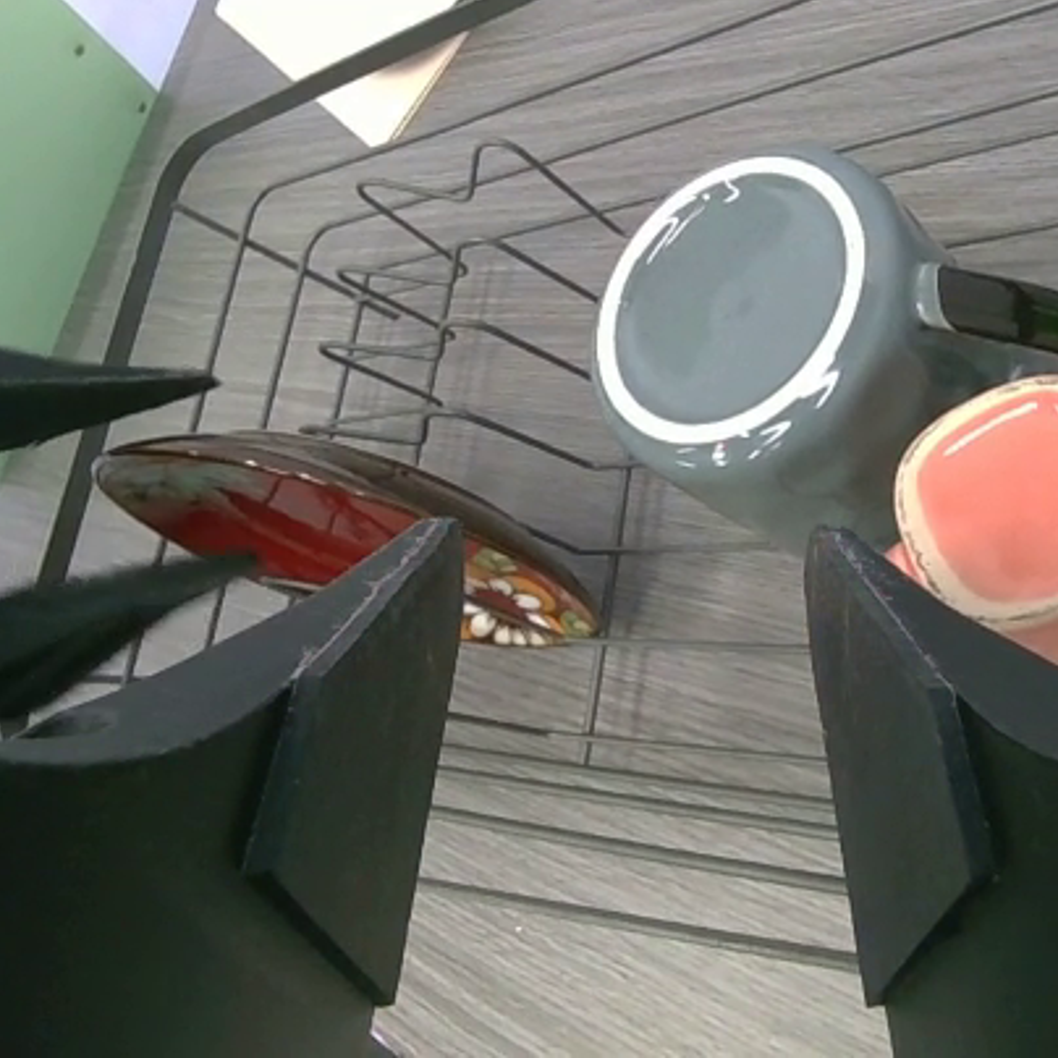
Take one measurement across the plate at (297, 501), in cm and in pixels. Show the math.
Physical size ≈ 14.7 cm
Edge pixels: (100, 458), (587, 593)
Apparent size = √((587 − 100)² + (593 − 458)²) = 505 px
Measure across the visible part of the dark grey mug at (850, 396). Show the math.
Physical size ≈ 7.7 cm
Edge pixels: (769, 538), (937, 245)
Apparent size = √((937 − 769)² + (538 − 245)²) = 338 px
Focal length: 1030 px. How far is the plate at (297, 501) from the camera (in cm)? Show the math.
Distance from the camera = focal length × physical size / apparent size = 1030 × 14.7 / 505 = 30.0 cm
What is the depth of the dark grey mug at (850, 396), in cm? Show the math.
Distance from the camera = focal length × physical size / apparent size = 1030 × 7.7 / 338 = 23.5 cm
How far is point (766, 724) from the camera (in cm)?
31.2
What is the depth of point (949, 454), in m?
0.184
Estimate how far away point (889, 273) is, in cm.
20.8
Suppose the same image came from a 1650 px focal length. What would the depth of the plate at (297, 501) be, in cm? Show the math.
Distance from the camera = focal length × physical size / apparent size = 1650 × 14.7 / 505 = 48.0 cm
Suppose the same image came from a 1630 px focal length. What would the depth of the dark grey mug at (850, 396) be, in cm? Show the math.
Distance from the camera = focal length × physical size / apparent size = 1630 × 7.7 / 338 = 37.1 cm
